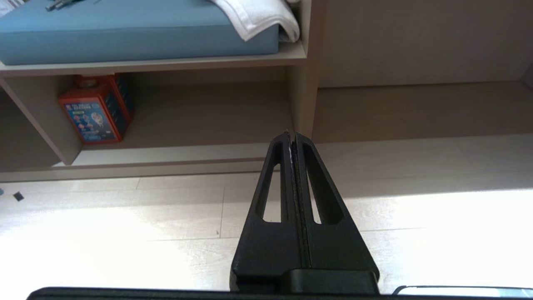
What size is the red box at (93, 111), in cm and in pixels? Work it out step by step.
Actual size ≈ 19.7 cm
Endpoints: (82, 88), (108, 142)
Size in pixels = √((108 − 82)² + (142 − 88)²) = 60 px
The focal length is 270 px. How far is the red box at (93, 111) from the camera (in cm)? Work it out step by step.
Distance = focal length × actual size ÷ size in pixels = 270 × 19.7 ÷ 60 = 88.7 cm
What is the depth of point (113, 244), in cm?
78.9
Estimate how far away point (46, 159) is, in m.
0.941
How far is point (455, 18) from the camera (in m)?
1.136
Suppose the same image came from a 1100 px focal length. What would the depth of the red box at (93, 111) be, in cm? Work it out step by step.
Distance = focal length × actual size ÷ size in pixels = 1100 × 19.7 ÷ 60 = 361.2 cm
